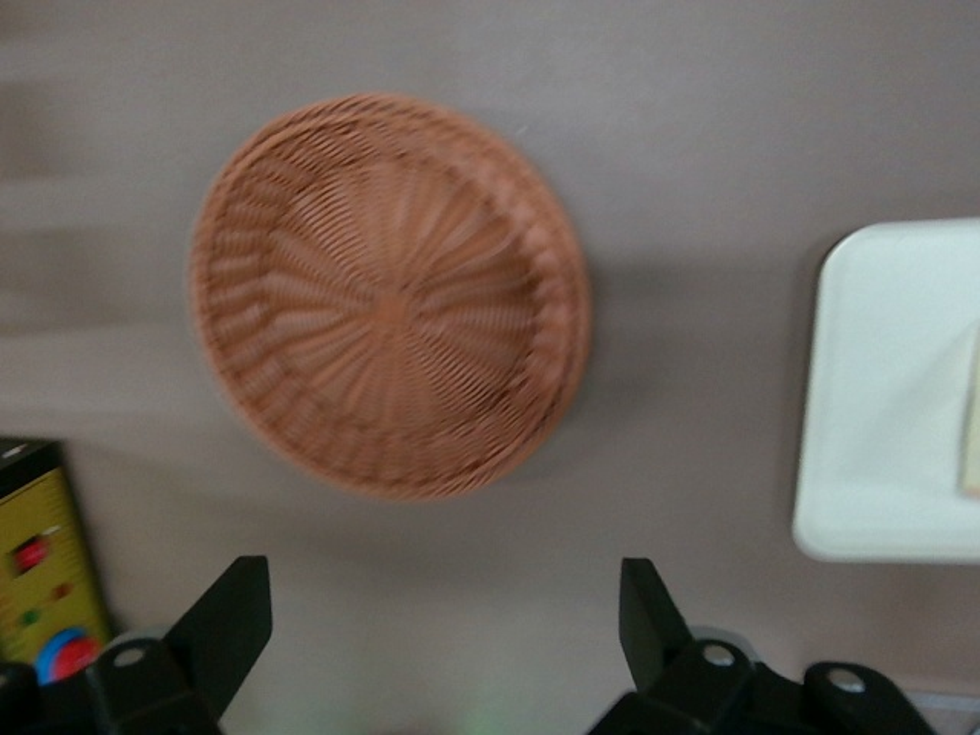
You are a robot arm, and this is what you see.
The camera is 451 mm above the table.
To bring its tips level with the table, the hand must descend 317 mm.
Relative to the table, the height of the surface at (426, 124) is 58 mm.
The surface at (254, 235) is 25 mm above the table.
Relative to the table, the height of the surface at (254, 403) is 45 mm.
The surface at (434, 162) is 18 mm above the table.
